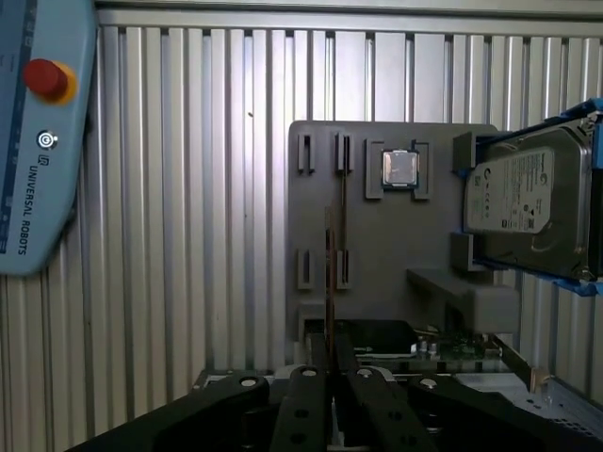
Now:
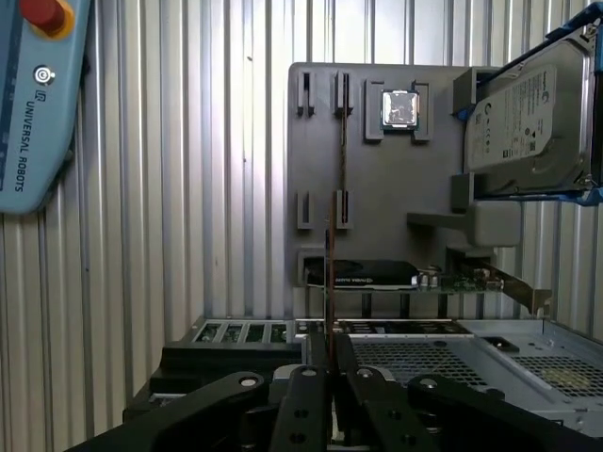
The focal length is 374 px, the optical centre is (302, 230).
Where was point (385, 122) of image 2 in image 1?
[385, 182]
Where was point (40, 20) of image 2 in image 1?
[43, 88]
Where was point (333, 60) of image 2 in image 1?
[333, 117]
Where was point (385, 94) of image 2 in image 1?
[386, 154]
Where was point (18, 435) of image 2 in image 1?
out of view
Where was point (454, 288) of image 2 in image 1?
[453, 355]
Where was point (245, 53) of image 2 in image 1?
[246, 109]
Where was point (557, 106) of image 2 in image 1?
[555, 192]
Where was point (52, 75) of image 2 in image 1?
[55, 139]
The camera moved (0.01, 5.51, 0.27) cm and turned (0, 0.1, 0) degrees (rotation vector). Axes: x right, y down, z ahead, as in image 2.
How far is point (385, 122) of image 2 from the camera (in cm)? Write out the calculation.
Same point in image 1: (385, 182)
Lens distortion: small
Corrected for the turn = (385, 182) rotated by (0, -0.1, 0) degrees = (384, 182)
Parallax in y = 182 − 122 = 60 px
Pixels from centre = 182 − 230 = -48 px
Depth = (focal length × move down − pixels from centre × move ahead) / parallax = (374 × 5.51 − (-48) × 0.27) / 60 = (2060.74 − (-12.96)) / 60 = 2073.7 / 60 = 34.6 cm
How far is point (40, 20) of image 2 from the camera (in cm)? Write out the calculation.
Same point in image 1: (43, 88)
Lens distortion: small
Corrected for the turn = (43, 88) rotated by (0, -0.1, 0) degrees = (42, 88)
Parallax in y = 88 − 20 = 68 px
Pixels from centre = 88 − 230 = -142 px
Depth = (focal length × move down − pixels from centre × move ahead) / parallax = (374 × 5.51 − (-142) × 0.27) / 68 = (2060.74 − (-38.34)) / 68 = 2099.08 / 68 = 30.9 cm
